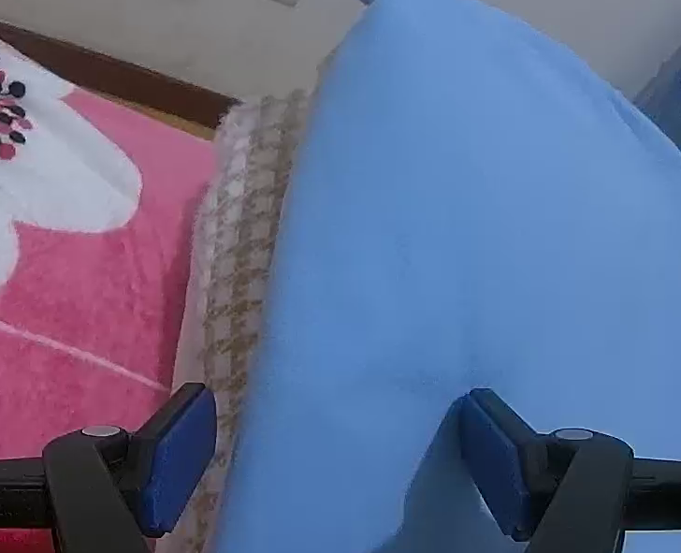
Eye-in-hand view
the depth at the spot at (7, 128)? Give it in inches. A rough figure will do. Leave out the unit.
11

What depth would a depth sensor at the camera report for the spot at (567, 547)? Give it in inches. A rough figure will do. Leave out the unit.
3

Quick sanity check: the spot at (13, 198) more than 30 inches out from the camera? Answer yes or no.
No

